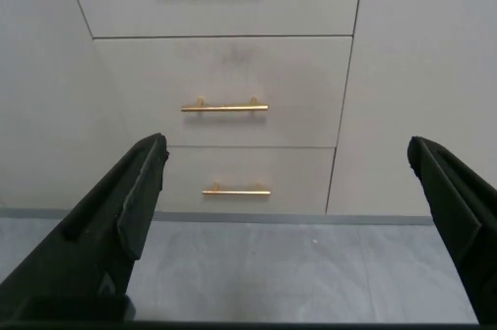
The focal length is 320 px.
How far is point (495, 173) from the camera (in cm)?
68.7
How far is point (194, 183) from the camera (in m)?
0.745
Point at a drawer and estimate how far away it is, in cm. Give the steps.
Position in the image: (144, 6)
Edges: (82, 6), (355, 6)
Size in pixels = 355 − 82 = 273 px
True size ≈ 39.9 cm
Depth = focal length × true size ÷ size in pixels = 320 × 39.9 ÷ 273 = 46.8 cm
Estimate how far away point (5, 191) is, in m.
0.802
